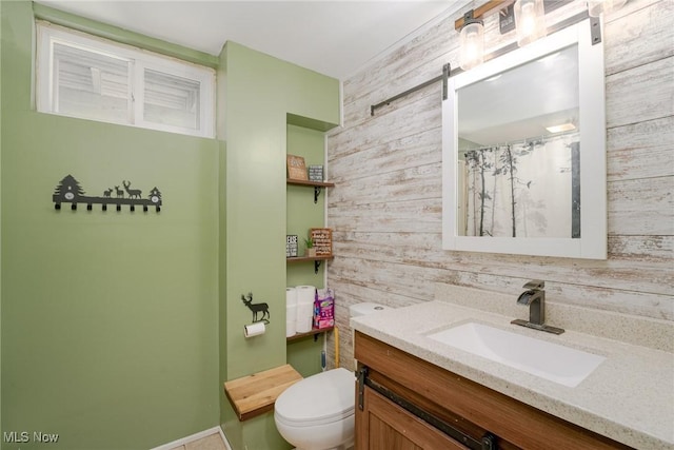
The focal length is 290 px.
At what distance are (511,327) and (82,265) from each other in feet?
7.08

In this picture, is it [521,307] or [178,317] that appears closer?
[521,307]

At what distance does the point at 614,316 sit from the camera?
100cm

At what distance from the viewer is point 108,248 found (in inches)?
66.3

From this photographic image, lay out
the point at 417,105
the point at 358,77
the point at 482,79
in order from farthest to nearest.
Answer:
the point at 358,77 > the point at 417,105 > the point at 482,79

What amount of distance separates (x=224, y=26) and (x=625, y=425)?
7.47 ft

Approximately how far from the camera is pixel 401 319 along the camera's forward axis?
47.1 inches

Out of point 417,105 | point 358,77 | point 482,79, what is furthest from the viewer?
point 358,77

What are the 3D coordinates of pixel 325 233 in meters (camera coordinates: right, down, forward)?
(-0.09, 0.07, 2.31)

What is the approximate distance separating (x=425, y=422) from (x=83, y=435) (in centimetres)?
188

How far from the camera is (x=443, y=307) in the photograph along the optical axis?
1425mm

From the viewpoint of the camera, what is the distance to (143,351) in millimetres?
1769

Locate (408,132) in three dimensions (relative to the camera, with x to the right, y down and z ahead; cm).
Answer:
(42, -55, 174)

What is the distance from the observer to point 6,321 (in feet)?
4.79

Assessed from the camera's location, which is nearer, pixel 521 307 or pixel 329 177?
pixel 521 307

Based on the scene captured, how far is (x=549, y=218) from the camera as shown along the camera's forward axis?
1155 mm

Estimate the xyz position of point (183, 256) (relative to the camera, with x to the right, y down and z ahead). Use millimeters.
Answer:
(-1001, 206, 1902)

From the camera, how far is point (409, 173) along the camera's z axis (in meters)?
1.73

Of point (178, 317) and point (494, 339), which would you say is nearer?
point (494, 339)

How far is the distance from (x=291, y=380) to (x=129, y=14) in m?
2.31

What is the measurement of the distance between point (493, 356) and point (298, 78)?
206 centimetres

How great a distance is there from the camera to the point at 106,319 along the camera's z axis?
5.49 ft

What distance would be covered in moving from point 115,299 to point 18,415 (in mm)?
657
